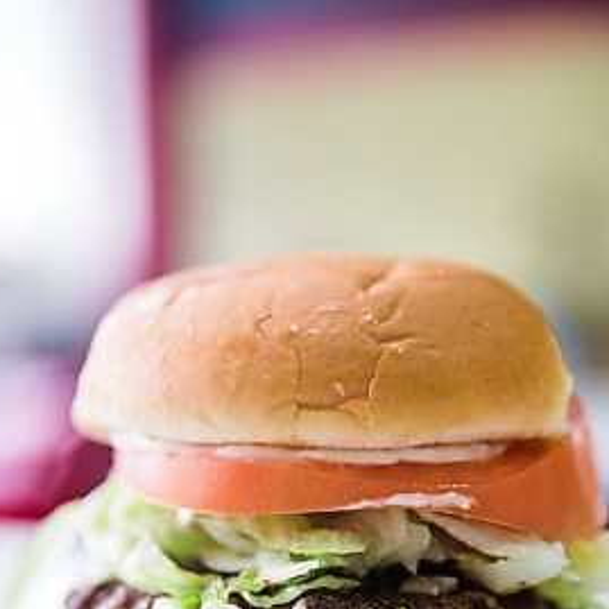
In real life, the top bun @ [322, 356] is about 10.0 centimeters long.
The camera sees the tomato slice @ [338, 485] at a depth of 53.7 centimeters.
Between the tomato slice @ [338, 485] and the top bun @ [322, 356], the distance is 2.7 centimeters.
Relative to the camera, the top bun @ [322, 356] sits at a depth of 54.0 centimeters.
